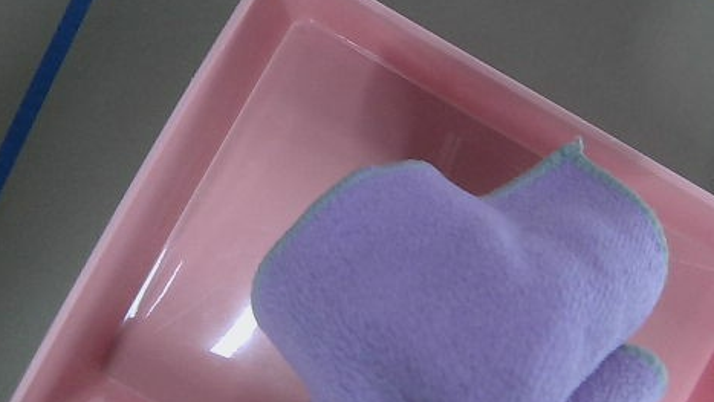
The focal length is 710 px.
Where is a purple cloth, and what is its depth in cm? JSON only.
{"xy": [453, 323], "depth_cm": 20.4}
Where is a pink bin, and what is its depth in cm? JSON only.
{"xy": [155, 389], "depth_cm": 37.7}
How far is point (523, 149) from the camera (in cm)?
38.9
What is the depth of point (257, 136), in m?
0.379
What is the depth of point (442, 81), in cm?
36.2
